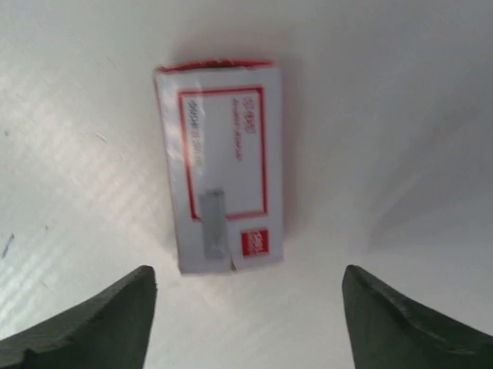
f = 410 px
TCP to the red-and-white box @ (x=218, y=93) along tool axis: 0.03 m
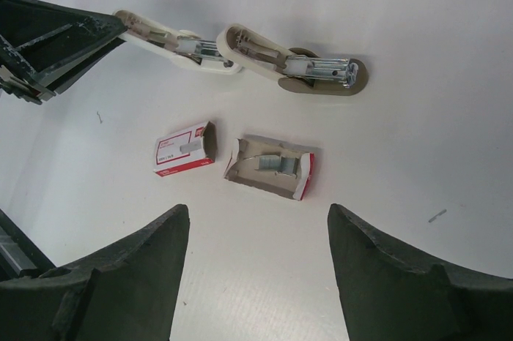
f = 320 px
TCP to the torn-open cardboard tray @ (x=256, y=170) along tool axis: 0.09 m
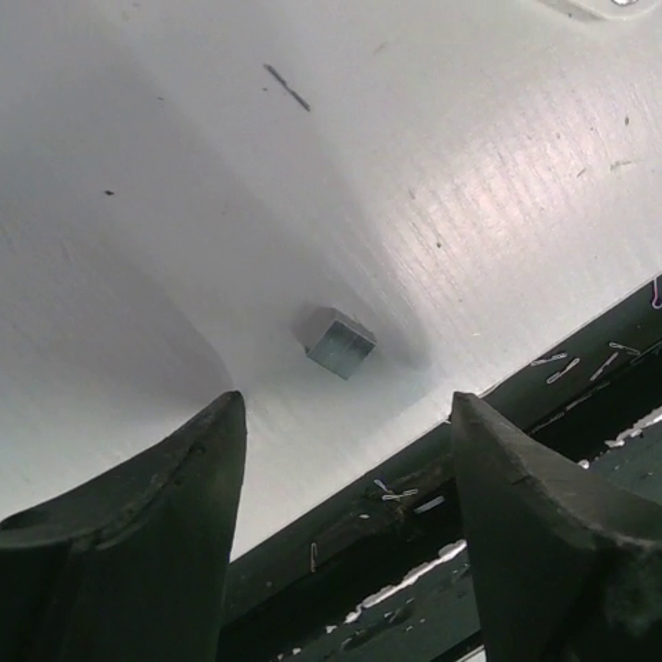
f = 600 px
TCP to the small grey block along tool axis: 0.01 m
